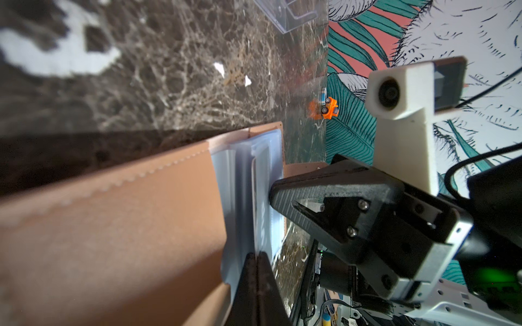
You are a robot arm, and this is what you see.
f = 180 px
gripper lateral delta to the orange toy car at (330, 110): 0.17 metres right.
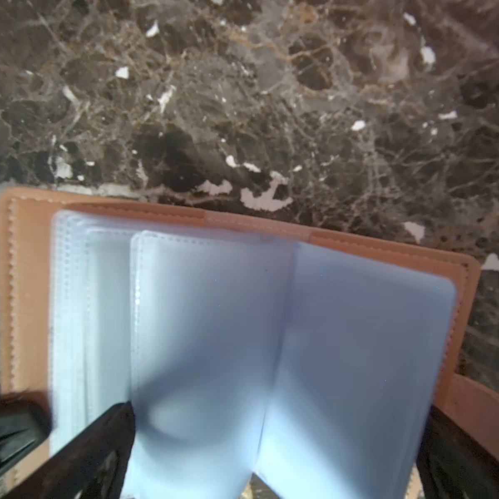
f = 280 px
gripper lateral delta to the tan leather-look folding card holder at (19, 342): 0.08 metres left.
